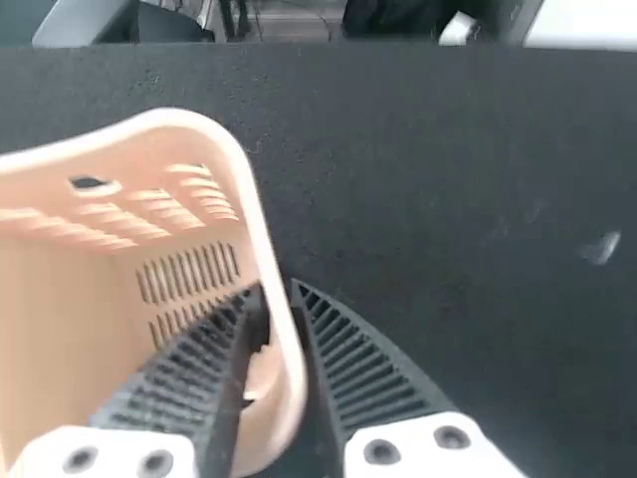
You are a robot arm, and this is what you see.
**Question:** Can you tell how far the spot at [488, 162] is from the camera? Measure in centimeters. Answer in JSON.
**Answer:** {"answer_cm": 28.1}

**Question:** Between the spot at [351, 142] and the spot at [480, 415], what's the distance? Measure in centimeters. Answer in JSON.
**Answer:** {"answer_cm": 17.4}

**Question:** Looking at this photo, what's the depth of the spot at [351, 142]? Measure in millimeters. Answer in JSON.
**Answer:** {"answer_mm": 294}

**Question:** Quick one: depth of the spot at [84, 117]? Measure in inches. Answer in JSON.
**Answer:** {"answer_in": 12.6}

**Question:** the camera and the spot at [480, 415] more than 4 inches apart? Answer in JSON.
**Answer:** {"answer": true}

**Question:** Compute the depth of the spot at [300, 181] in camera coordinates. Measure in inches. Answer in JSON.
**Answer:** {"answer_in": 11.2}

